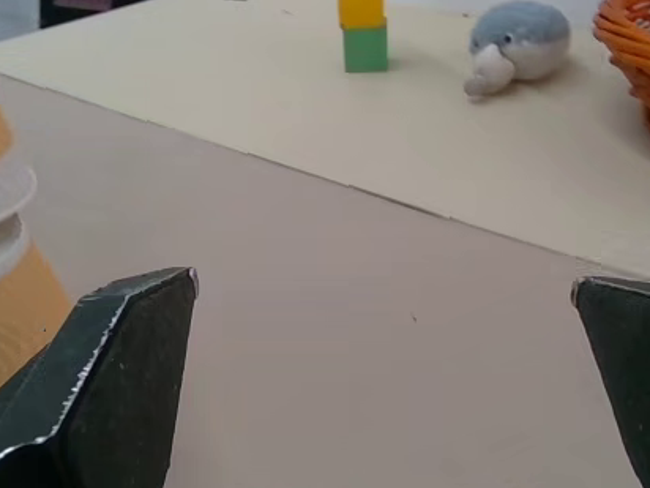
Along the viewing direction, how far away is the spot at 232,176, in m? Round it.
around 0.40 m
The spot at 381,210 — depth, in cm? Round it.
around 36 cm
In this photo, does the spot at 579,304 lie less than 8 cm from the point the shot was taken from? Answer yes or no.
no
